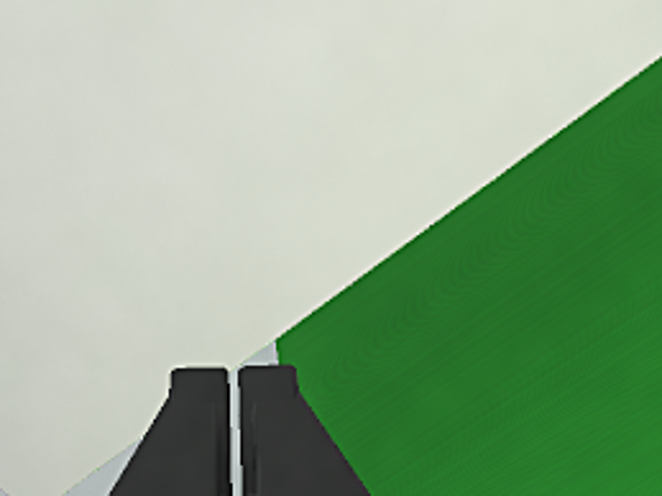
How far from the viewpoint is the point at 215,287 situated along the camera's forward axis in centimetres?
48.6

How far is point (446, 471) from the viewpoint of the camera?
809 mm

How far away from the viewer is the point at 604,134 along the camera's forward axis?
98.8 cm

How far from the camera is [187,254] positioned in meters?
0.47

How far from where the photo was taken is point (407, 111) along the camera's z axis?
17.84 inches

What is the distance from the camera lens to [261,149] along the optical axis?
1.484 ft

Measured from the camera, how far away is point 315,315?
110.5 cm
